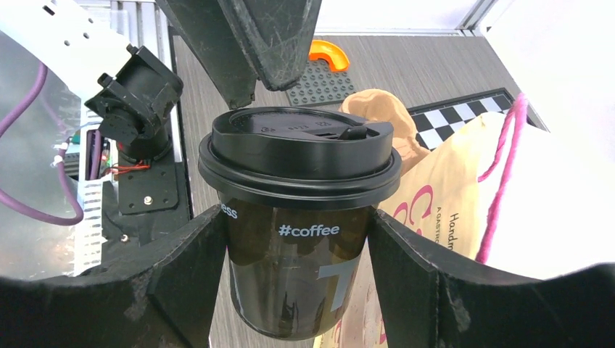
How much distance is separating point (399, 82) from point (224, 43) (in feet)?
1.738

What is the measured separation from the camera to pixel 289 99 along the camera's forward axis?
1.739 feet

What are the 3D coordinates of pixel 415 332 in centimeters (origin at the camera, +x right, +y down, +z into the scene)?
(3.1, 4.3, 8.7)

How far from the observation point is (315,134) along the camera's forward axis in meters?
0.121

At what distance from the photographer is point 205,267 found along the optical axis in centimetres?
11.4

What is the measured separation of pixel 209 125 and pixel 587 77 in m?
0.702

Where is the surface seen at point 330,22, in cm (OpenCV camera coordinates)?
(5.8, -34.1, 68.3)

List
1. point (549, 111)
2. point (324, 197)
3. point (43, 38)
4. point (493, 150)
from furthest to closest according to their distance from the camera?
1. point (549, 111)
2. point (43, 38)
3. point (493, 150)
4. point (324, 197)

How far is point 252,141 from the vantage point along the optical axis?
105mm

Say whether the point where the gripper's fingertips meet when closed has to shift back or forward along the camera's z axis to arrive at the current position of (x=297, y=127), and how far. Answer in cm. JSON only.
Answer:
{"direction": "back", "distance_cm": 2.4}

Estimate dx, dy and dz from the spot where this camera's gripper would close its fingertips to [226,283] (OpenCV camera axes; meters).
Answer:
(-0.091, 0.111, 0.233)

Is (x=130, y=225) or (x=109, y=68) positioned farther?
(x=130, y=225)

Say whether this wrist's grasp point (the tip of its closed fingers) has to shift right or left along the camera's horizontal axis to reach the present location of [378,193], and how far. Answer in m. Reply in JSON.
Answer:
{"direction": "right", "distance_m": 0.029}

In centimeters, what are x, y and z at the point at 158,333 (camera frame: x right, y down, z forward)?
(-3.6, 3.9, 7.7)

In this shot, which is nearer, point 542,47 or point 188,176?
point 188,176

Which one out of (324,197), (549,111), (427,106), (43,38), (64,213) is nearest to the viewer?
(324,197)

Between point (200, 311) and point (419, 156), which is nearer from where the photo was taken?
point (200, 311)

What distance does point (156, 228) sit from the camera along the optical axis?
0.392 metres

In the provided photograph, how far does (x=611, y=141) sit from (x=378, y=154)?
2.313ft

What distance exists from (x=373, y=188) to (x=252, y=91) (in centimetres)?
8.9

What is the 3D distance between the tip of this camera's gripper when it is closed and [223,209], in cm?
3.6

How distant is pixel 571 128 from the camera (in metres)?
0.625

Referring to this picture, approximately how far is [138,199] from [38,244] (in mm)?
113

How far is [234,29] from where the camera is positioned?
0.298 ft

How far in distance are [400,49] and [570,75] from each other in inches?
13.19

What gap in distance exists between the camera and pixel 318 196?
0.101m

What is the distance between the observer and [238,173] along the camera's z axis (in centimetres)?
10.4
